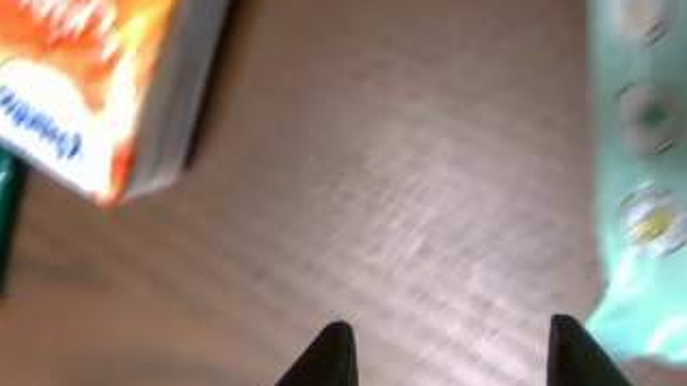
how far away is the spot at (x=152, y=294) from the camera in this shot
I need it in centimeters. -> 21.3 centimeters
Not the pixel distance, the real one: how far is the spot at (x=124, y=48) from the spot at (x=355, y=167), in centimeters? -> 5.8 centimeters
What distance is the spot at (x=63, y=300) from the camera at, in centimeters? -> 23.1 centimeters
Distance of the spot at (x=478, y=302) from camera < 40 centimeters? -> Yes
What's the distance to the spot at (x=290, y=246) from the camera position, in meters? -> 0.186 meters
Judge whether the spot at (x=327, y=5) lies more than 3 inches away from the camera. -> Yes
